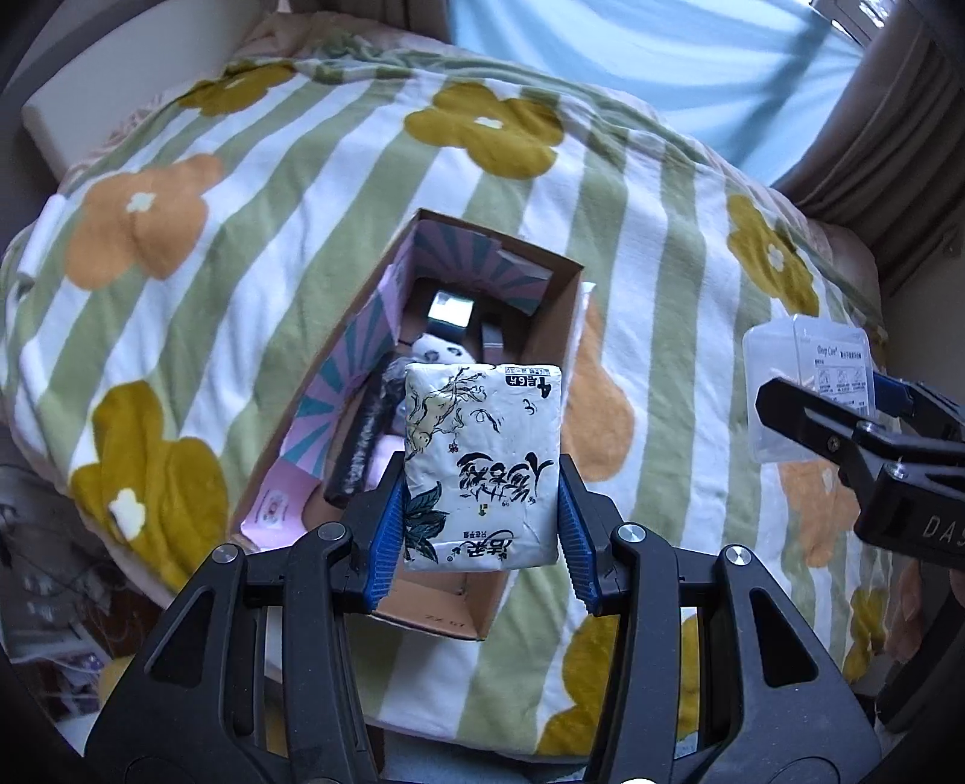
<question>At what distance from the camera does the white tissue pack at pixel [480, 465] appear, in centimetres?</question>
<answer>Close to 10 cm.</answer>
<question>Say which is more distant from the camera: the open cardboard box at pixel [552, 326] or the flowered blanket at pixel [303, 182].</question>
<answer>The more distant is the flowered blanket.</answer>
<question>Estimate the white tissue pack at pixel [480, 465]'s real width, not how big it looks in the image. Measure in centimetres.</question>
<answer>Something like 4 cm.</answer>
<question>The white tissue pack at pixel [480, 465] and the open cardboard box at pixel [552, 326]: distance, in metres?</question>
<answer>My estimate is 0.25 m.</answer>
